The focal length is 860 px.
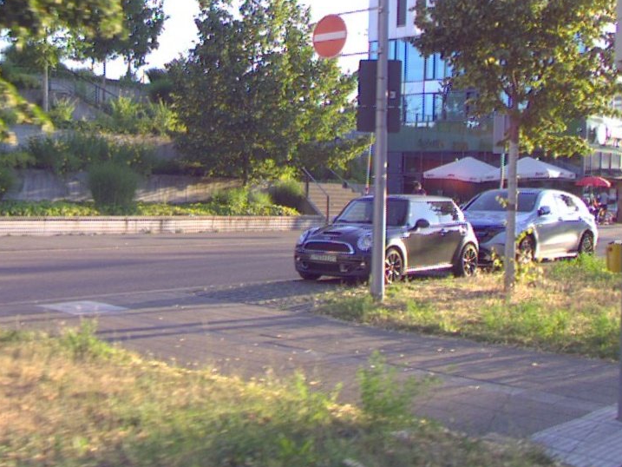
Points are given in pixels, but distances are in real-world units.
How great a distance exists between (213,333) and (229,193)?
65.4 ft

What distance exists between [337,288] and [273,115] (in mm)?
14826

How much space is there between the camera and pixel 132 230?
74.3 feet

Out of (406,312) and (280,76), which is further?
(280,76)

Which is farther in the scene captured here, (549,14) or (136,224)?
(136,224)

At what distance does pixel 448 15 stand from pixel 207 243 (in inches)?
375

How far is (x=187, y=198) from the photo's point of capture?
28206 millimetres

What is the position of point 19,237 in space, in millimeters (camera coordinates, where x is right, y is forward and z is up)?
(-6585, 18796, -120)

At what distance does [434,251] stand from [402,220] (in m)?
0.71

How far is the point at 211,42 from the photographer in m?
27.4

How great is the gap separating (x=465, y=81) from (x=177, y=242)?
337 inches

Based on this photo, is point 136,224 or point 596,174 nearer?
point 136,224

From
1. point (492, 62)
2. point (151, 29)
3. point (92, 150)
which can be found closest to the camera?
point (492, 62)

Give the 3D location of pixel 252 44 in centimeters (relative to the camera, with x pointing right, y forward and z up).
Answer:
(-184, 2715, 570)

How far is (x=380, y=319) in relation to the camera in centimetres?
1065

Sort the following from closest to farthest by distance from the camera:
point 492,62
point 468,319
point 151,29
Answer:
point 468,319, point 492,62, point 151,29

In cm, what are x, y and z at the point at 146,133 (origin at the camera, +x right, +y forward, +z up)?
(-559, 2893, 328)

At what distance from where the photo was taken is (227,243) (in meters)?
20.9

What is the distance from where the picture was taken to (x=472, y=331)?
984cm

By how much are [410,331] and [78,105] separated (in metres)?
22.7

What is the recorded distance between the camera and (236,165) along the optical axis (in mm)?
26685

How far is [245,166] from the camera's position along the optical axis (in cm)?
2846

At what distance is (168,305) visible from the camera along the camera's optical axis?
1088cm
